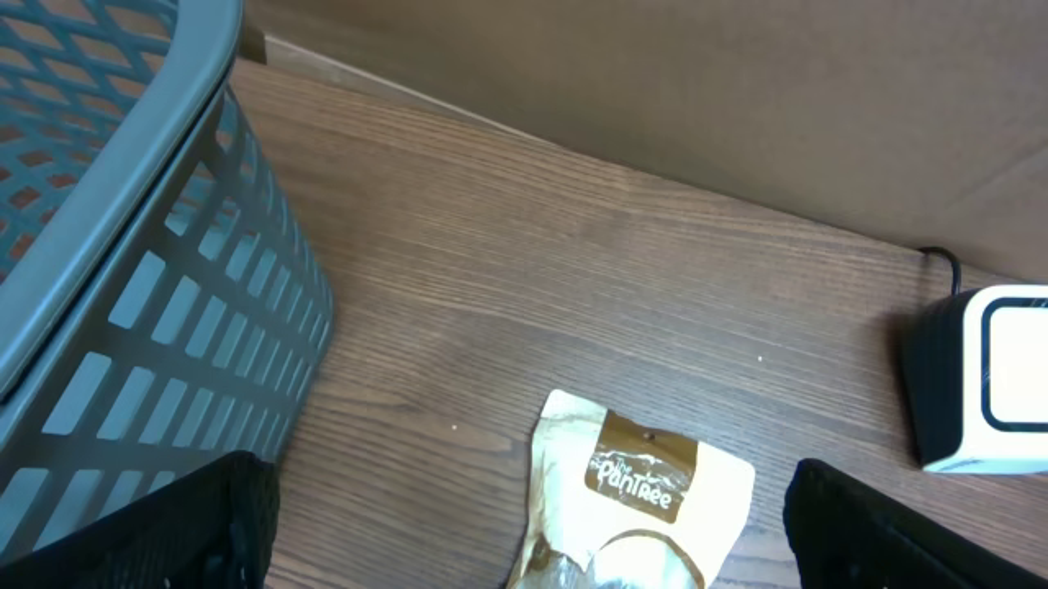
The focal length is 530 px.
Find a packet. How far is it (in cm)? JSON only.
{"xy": [639, 493], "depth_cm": 36.0}
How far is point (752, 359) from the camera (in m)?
0.415
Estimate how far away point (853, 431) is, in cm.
39.6
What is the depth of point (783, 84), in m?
0.354
